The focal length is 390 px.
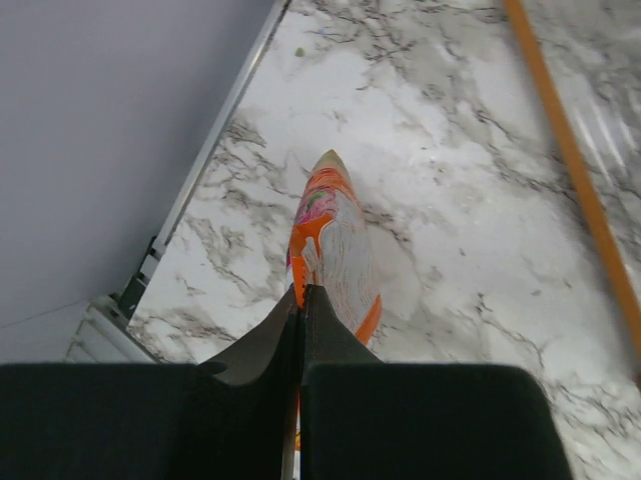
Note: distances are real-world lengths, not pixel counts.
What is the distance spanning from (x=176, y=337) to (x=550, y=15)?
388 mm

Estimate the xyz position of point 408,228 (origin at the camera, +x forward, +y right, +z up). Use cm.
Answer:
(29.1, 6.2, 1.3)

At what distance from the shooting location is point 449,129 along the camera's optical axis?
0.278 m

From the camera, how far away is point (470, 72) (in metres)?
0.272

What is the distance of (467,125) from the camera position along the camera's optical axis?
27.4 cm

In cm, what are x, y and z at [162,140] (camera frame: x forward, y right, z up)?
(33.5, -13.9, 9.0)

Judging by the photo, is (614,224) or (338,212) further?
(614,224)

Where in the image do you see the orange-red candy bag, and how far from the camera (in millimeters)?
(336, 251), 170 millimeters

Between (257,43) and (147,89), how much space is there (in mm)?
100

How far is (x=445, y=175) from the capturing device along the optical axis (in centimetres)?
28.1

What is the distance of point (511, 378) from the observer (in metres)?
0.033

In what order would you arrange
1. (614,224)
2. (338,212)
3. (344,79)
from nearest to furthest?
(338,212), (614,224), (344,79)

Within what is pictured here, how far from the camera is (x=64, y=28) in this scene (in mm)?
223

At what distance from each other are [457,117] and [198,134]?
0.748 ft

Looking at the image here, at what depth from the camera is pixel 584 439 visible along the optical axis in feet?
0.854

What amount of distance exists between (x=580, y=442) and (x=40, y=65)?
41.3 cm

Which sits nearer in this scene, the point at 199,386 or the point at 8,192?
the point at 199,386

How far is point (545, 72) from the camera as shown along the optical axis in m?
0.243
